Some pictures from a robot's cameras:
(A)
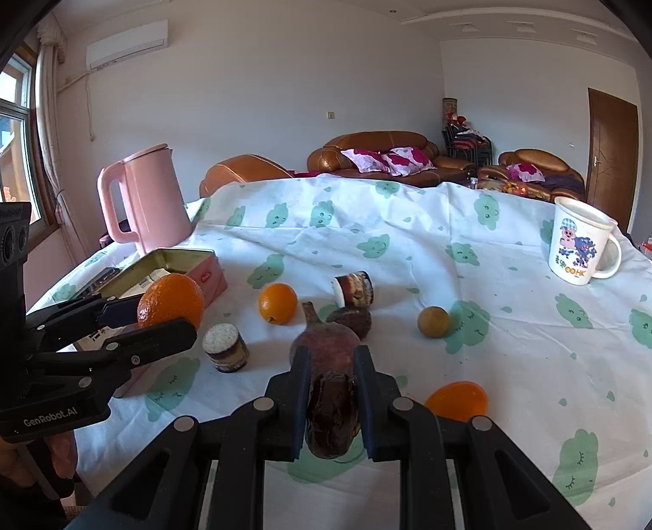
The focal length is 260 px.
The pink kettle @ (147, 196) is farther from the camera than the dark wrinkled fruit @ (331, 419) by thirty-three centimetres.
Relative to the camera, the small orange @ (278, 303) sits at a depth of twenty-three centimetres.
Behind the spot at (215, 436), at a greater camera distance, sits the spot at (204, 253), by twenty-four centimetres.
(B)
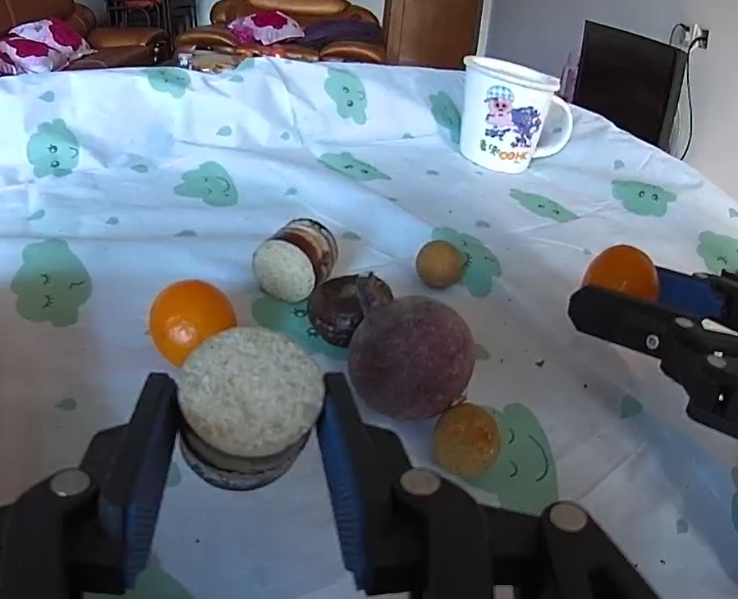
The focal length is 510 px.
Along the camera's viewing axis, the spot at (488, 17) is three hundred eighty-nine centimetres out.
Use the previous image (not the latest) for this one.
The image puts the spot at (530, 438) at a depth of ten centimetres.
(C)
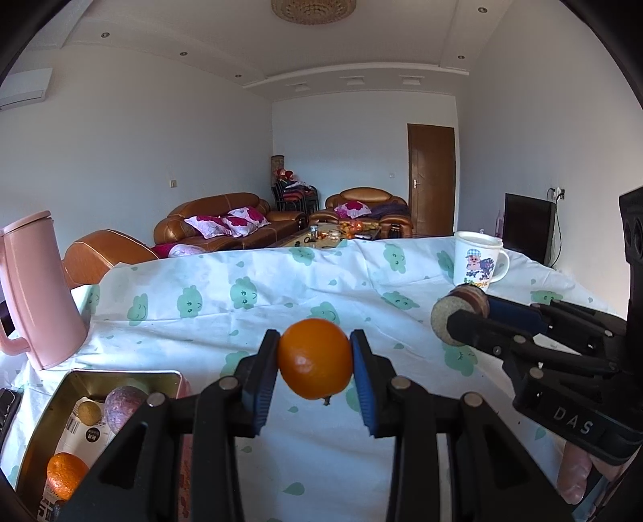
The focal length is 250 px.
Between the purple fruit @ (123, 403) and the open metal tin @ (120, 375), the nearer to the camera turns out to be the purple fruit.
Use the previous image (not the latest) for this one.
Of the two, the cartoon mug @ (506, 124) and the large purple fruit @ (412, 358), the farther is the cartoon mug.
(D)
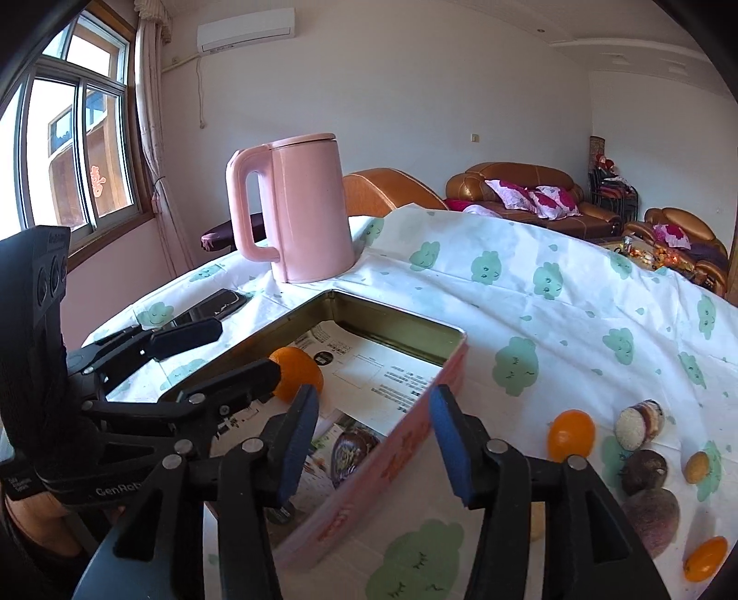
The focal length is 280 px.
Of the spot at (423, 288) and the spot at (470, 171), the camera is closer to the spot at (423, 288).
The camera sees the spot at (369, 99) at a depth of one hundred ninety centimetres.
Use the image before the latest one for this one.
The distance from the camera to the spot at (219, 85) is two hundred sixty-eight centimetres.
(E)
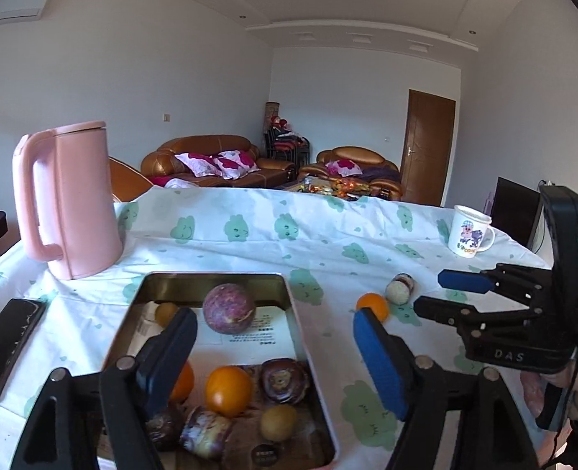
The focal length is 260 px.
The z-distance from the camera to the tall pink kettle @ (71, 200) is twenty-four centimetres.
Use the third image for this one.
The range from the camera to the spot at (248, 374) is eight centimetres.
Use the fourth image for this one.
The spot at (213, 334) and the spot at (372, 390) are thirteen centimetres apart.
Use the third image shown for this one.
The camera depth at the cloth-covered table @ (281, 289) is forty centimetres.
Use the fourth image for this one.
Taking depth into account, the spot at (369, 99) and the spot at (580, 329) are two hundred fifty-two centimetres apart.
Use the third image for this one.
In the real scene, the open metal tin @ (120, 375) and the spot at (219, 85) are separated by four hundred eight centimetres, point to point.
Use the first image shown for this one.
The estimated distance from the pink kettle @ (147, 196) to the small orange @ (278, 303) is forty centimetres.
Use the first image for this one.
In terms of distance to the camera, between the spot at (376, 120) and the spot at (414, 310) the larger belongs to the spot at (376, 120).
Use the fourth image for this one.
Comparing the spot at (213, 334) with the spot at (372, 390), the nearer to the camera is the spot at (213, 334).
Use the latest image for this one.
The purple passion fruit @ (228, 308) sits twenty-one centimetres from the camera.
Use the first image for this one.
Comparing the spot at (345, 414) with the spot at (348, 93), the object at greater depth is the spot at (348, 93).
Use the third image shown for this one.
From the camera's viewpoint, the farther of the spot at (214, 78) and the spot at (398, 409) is the spot at (214, 78).
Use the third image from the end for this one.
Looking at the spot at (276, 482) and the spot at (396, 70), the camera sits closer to the spot at (276, 482).
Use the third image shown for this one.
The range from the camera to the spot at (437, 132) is three hundred forty-one centimetres.
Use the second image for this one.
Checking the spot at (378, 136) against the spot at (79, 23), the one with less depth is the spot at (378, 136).
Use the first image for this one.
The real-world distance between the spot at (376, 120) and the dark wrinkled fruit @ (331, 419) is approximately three hundred sixty-three centimetres.
